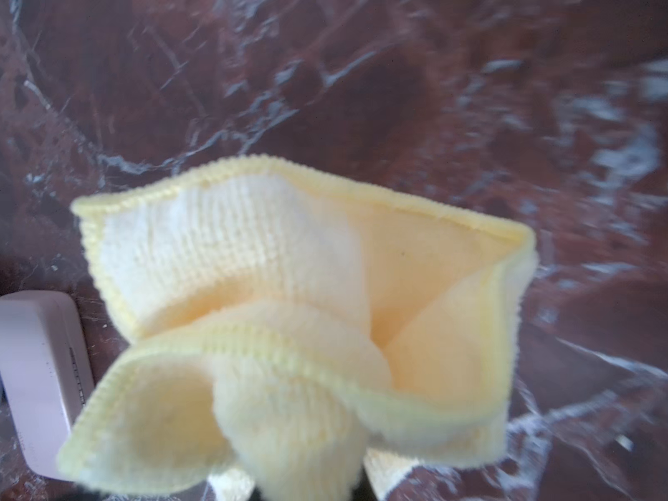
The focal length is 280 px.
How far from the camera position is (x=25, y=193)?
8.68 inches

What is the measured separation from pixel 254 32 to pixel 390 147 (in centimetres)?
10.9

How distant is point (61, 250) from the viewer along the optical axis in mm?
226

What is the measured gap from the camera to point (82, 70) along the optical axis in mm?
193

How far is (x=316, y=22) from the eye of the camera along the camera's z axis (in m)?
0.17

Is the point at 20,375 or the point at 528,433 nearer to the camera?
the point at 528,433

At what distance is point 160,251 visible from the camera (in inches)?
2.30

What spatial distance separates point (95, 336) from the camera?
238 millimetres

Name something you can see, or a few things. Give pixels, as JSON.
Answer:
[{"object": "yellow cloth", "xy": [291, 303]}]

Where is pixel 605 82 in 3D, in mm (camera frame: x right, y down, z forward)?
(137, -80, 155)

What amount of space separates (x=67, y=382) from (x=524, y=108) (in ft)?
1.25

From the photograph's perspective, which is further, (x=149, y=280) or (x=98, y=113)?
(x=98, y=113)

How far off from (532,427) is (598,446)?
38 millimetres

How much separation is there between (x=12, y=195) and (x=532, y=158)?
1.294 ft

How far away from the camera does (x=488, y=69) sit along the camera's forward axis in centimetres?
16.0

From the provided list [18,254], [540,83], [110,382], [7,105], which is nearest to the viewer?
[110,382]

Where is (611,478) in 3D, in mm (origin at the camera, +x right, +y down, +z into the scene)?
(176, 136, 194)

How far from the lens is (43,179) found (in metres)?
0.21
